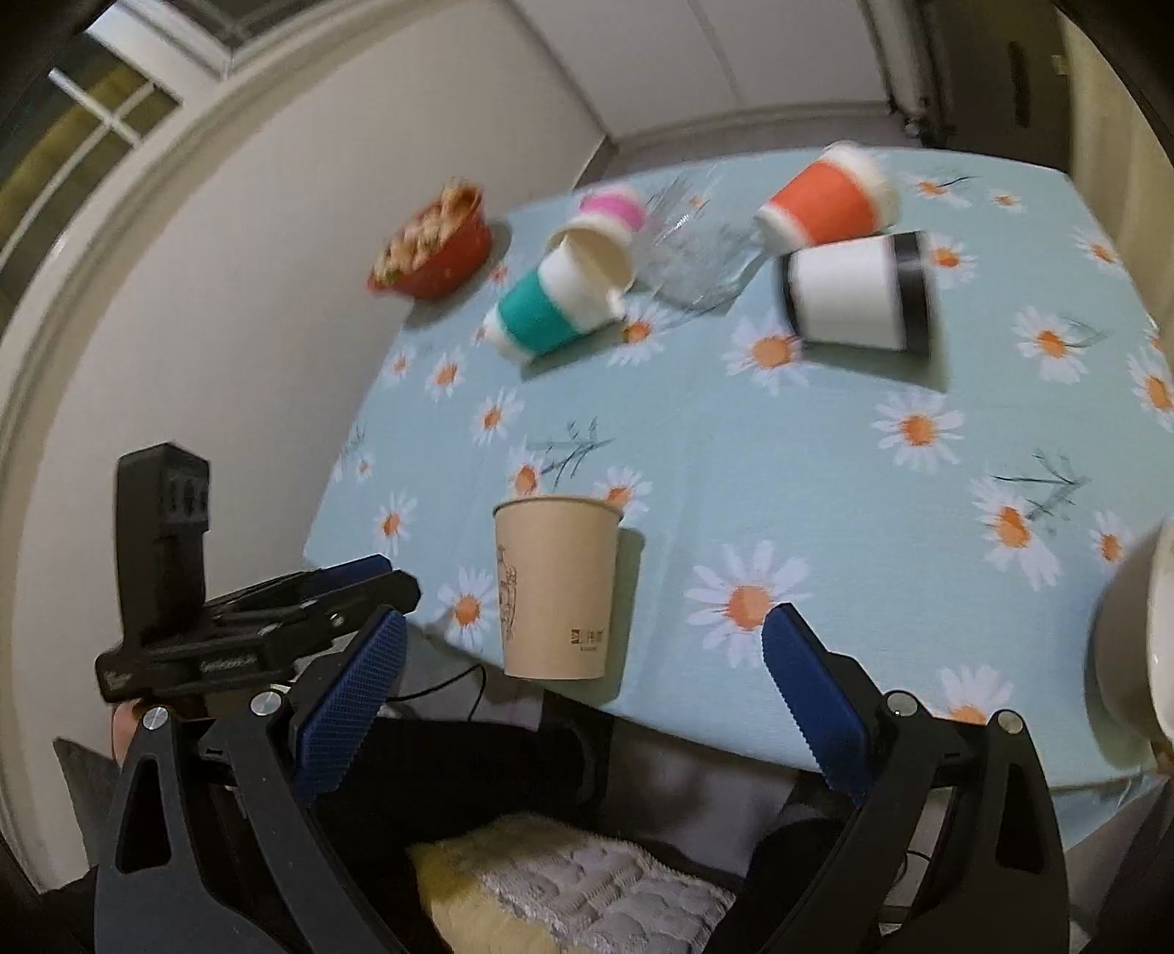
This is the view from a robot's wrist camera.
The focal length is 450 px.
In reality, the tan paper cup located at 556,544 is 5.6 centimeters wide.
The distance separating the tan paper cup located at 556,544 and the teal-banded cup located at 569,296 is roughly 18.0 centimeters.
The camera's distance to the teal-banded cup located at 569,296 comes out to 29.2 centimeters.
